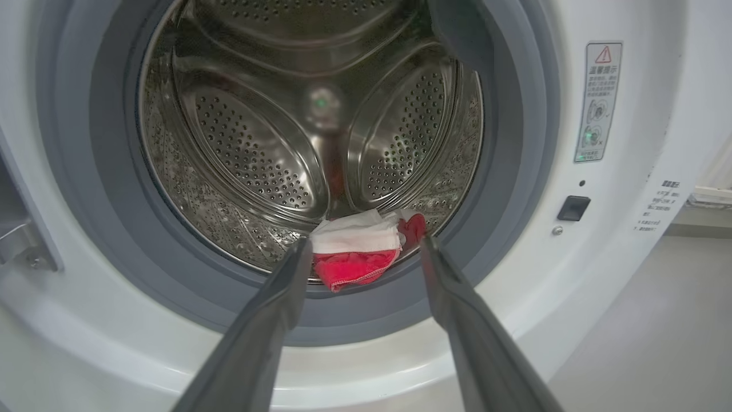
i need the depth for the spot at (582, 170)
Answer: 0.202 meters or so.
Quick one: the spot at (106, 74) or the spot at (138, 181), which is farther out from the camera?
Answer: The spot at (138, 181) is the farther one.
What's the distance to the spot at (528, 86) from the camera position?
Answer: 0.164 meters.
